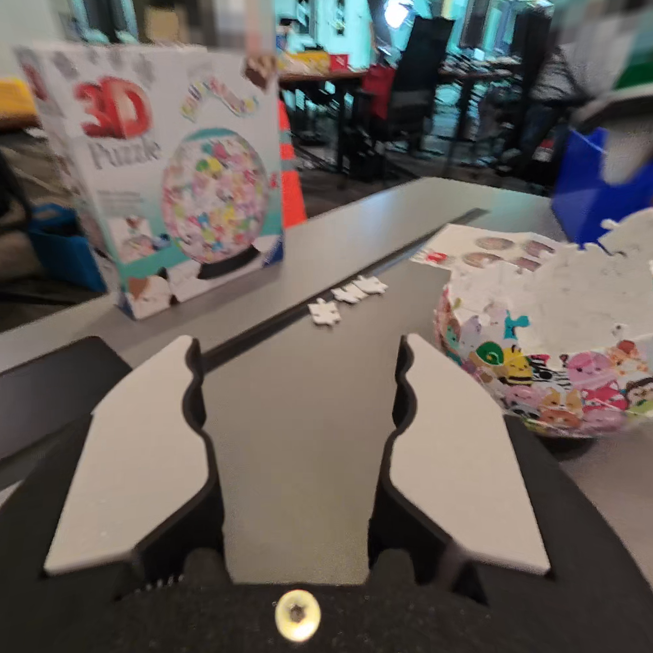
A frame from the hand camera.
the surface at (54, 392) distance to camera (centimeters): 25
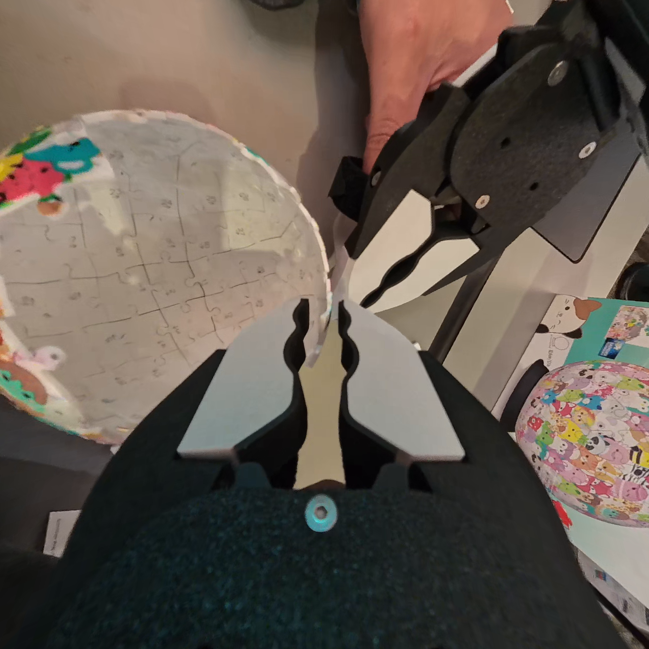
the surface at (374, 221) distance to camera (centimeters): 12
